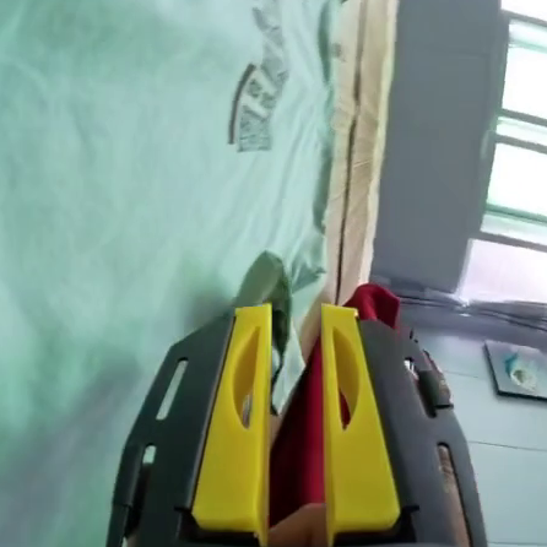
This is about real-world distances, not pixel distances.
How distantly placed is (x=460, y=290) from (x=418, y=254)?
481 millimetres

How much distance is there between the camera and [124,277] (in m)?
0.144

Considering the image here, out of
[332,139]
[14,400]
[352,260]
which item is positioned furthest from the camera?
[352,260]

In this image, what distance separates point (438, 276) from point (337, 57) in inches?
97.47

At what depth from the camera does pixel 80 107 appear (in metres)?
0.106

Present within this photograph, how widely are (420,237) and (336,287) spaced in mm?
1950

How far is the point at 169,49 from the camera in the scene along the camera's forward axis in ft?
0.468

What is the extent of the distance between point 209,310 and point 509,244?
284.2 cm

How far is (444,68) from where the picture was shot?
204.8 centimetres

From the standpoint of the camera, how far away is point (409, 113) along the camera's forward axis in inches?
88.71

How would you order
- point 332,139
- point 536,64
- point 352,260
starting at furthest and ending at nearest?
1. point 536,64
2. point 352,260
3. point 332,139

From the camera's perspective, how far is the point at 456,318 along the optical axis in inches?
100.54

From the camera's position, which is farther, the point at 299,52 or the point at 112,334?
the point at 299,52

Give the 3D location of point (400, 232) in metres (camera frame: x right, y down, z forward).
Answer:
(0.996, -0.347, 2.579)

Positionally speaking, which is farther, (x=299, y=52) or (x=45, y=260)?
(x=299, y=52)

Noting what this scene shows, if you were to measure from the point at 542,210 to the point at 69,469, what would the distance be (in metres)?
3.176

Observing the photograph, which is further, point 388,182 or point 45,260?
point 388,182

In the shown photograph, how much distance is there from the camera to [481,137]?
2.168 metres

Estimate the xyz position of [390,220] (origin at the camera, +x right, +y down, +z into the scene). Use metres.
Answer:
(0.910, -0.439, 2.572)

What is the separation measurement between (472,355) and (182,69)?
9.169 ft

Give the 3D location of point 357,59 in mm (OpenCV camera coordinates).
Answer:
(169, -466, 651)

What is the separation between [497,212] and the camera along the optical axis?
2.342m

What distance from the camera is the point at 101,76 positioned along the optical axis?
11.1 centimetres
